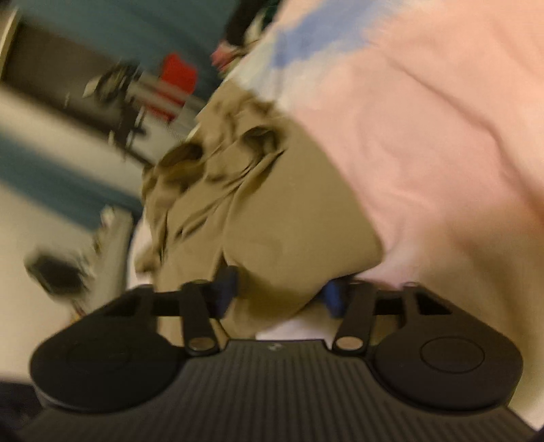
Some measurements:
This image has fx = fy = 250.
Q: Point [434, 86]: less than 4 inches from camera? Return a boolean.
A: False
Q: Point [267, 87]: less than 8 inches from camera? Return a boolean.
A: False
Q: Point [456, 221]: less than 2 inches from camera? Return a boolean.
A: False
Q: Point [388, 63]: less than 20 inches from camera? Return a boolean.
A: True
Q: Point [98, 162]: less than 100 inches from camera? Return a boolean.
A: True
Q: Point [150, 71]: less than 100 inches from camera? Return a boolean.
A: True
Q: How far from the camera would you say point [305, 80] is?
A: About 10.3 inches
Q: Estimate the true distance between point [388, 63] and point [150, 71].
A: About 58.4 inches
